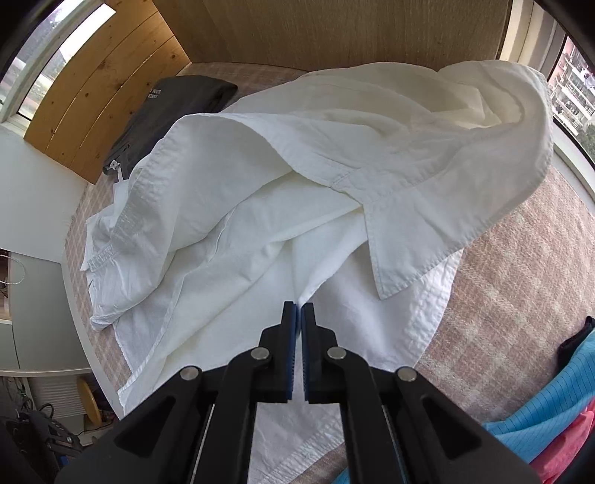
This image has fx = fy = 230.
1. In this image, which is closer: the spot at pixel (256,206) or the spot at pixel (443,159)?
the spot at pixel (443,159)
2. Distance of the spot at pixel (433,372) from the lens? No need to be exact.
about 152 millimeters
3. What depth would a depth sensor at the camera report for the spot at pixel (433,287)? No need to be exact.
about 151 millimeters
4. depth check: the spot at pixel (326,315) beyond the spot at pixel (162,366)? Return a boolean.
false
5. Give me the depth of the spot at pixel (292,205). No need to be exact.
about 183 millimeters
